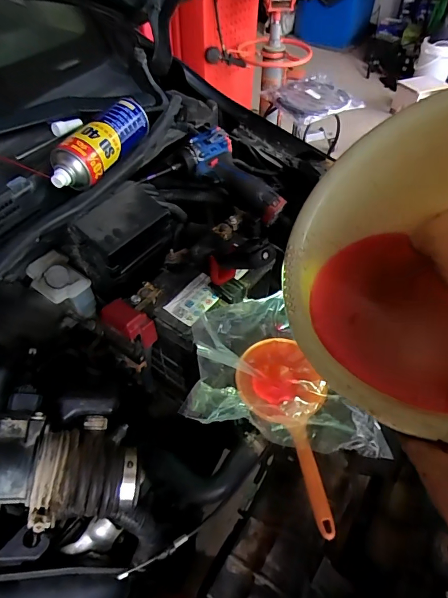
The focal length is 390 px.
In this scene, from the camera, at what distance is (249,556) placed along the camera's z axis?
0.48 m

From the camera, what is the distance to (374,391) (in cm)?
37.2

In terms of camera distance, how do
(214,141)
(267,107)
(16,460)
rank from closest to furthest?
1. (16,460)
2. (214,141)
3. (267,107)

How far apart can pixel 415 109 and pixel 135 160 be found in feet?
1.28

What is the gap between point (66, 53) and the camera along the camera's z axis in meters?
0.71

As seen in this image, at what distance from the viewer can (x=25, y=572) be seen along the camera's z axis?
400 mm

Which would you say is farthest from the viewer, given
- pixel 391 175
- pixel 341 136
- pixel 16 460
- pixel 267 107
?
pixel 341 136

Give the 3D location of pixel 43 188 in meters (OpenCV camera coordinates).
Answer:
(-0.250, -0.153, 0.539)

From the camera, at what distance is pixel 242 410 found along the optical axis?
0.41m

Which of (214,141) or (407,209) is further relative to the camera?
(214,141)

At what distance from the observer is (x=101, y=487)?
1.294ft

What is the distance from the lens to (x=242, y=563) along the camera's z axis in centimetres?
47.7

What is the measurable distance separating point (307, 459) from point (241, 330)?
0.17m

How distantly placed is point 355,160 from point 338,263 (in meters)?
0.13

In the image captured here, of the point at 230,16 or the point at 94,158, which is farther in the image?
the point at 230,16

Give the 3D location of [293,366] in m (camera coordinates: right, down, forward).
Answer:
(0.089, 0.086, 0.504)

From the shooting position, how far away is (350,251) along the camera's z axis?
1.716ft

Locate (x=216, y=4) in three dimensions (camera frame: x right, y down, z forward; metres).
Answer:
(-0.036, -1.368, 1.819)

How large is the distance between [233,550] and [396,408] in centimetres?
29.4

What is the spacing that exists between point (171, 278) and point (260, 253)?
19.8cm

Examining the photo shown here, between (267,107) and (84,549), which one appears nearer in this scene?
(84,549)

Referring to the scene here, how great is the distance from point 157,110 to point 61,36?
1.161 feet

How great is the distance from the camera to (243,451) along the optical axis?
0.58 metres
